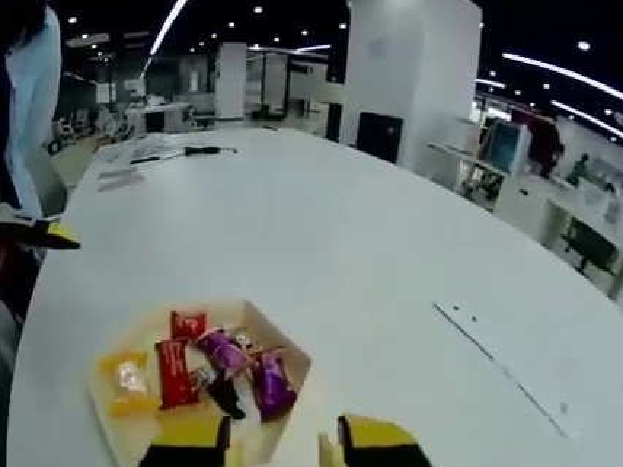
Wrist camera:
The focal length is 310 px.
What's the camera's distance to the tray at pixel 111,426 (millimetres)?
175 millimetres
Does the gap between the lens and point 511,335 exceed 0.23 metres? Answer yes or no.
Yes
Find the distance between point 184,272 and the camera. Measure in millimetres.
422 millimetres
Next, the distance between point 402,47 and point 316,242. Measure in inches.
109 inches
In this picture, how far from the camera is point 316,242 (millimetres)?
551 millimetres
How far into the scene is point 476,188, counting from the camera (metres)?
3.38 metres
